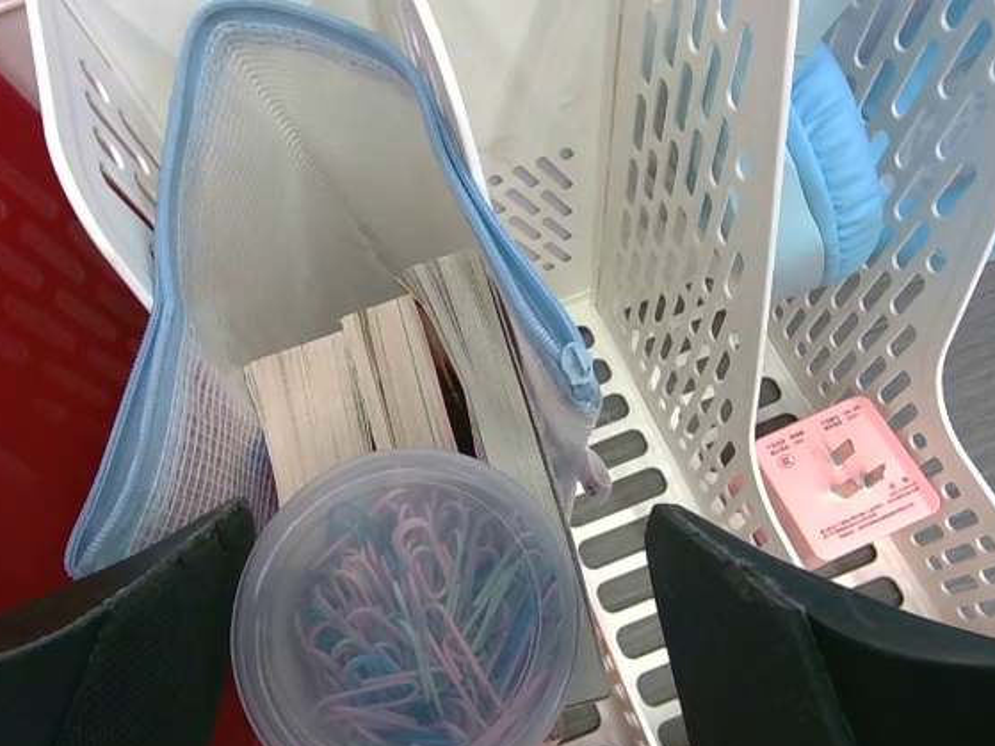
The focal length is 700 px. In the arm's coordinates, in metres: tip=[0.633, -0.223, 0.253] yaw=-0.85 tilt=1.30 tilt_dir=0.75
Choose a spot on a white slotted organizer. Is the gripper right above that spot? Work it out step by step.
White slotted organizer: pixel (627, 116)
Where the gripper would land: (457, 516)
Offset right in the image ≈ 0.058 m
Offset up in the image ≈ 0.172 m
Image right, in the arm's axes = (cos(yaw), sin(yaw)) = (cos(-0.85), sin(-0.85)) = (0.660, -0.751)
Image up, in the arm's axes = (-sin(yaw), cos(yaw)) = (0.751, 0.660)
Move = offset right · image right + offset up · image up = 0.058 · (0.660, -0.751) + 0.172 · (0.751, 0.660) = (0.167, 0.070) m
Goal = tip + move = (0.633, -0.223) + (0.167, 0.070) = (0.800, -0.153) m
Length of the move = √(0.167² + 0.070²) = 0.181 m
Lined up (within 0.02 m)? 0.181 ≥ 0.02, so no
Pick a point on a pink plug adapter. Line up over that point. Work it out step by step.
Pink plug adapter: pixel (846, 481)
Where the gripper would land: (457, 516)
Offset right in the image ≈ 0.147 m
Offset up in the image ≈ 0.056 m
Image right, in the arm's axes = (cos(yaw), sin(yaw)) = (cos(-0.85), sin(-0.85)) = (0.660, -0.751)
Image up, in the arm's axes = (-sin(yaw), cos(yaw)) = (0.751, 0.660)
Move = offset right · image right + offset up · image up = 0.147 · (0.660, -0.751) + 0.056 · (0.751, 0.660) = (0.139, -0.073) m
Goal = tip + move = (0.633, -0.223) + (0.139, -0.073) = (0.772, -0.296) m
Length of the move = √(0.139² + (-0.073)²) = 0.157 m
Lined up before moving (within 0.02 m)? 0.157 ≥ 0.02, so no
